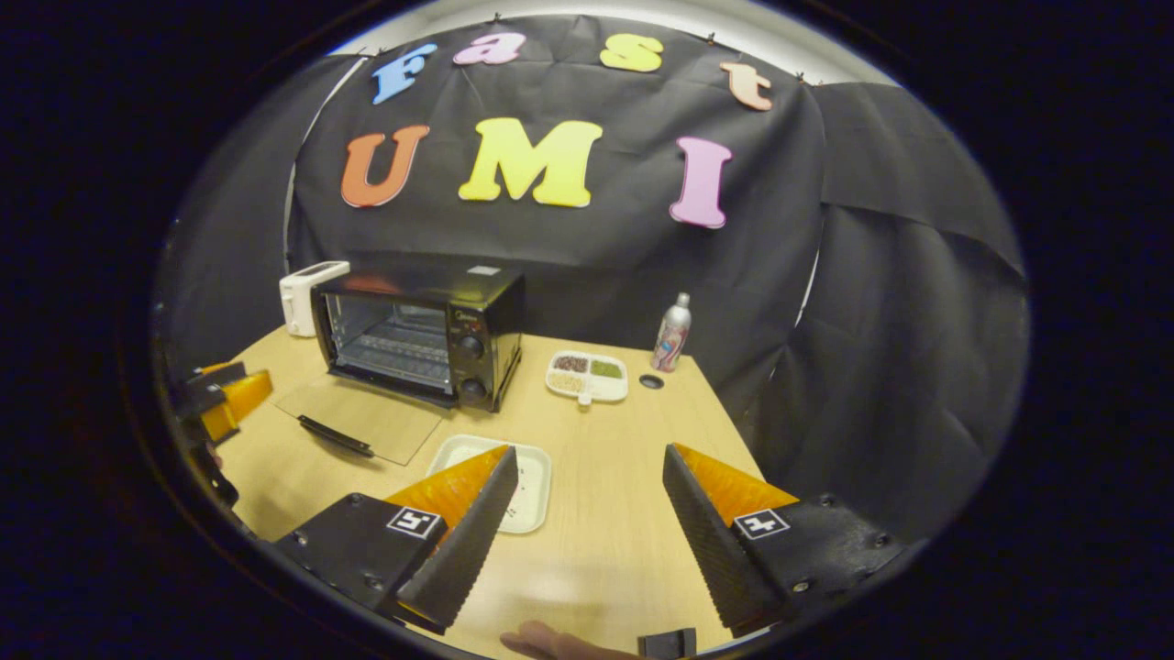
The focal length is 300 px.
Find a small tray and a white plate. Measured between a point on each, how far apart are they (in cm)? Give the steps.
Small tray: at (584, 386), depth ≈ 54.5 cm
White plate: at (524, 519), depth ≈ 26.9 cm
Gap across the image ≈ 14.4 cm
Depth gap = 54.5 − 26.9 = 27.6 cm
Straight-line distance = √(gap across the image² + depth gap²) = √(14.4² + 27.6²) = 31.1 cm
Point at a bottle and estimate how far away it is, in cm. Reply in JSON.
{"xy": [679, 319], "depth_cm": 60.6}
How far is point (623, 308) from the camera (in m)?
0.804
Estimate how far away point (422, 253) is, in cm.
70.9
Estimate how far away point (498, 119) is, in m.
0.559
